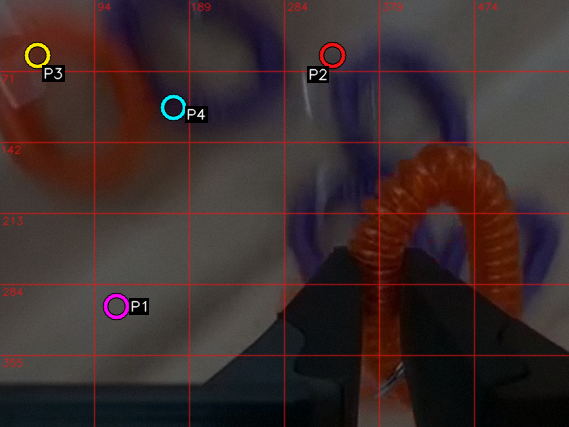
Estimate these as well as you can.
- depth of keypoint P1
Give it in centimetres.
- 18.8 cm
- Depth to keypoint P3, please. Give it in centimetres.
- 16.3 cm
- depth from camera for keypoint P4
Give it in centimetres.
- 16.9 cm
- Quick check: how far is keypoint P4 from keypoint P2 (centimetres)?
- 5.5 cm
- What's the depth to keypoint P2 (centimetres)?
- 17.9 cm
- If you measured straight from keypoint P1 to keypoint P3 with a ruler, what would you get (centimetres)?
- 8.3 cm
